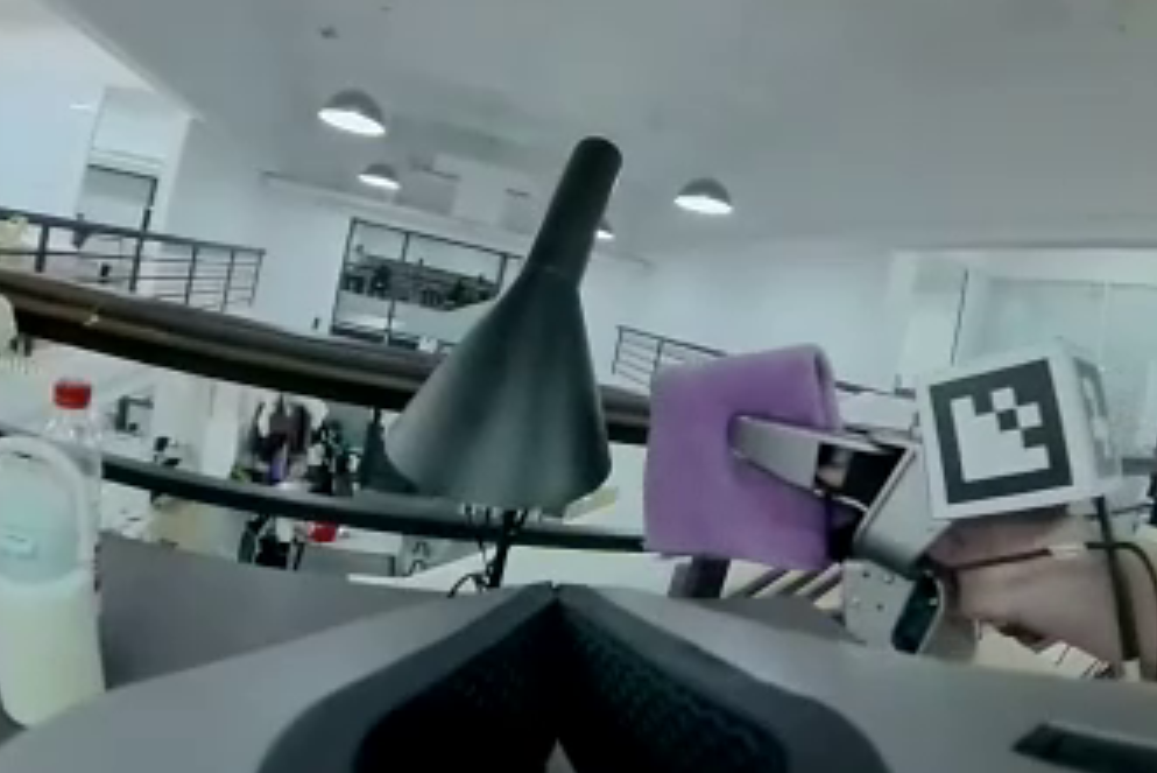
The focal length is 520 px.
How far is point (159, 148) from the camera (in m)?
4.105
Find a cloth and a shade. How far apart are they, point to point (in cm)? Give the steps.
Cloth: at (697, 473), depth ≈ 32.2 cm
Shade: at (512, 389), depth ≈ 30.7 cm
Gap in the image plane ≈ 12.9 cm
Depth gap = 32.2 − 30.7 = 1.5 cm
Straight-line distance = √(gap in the image plane² + depth gap²) = √(12.9² + 1.5²) = 13.0 cm
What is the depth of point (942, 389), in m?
0.192
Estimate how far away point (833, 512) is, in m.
0.257
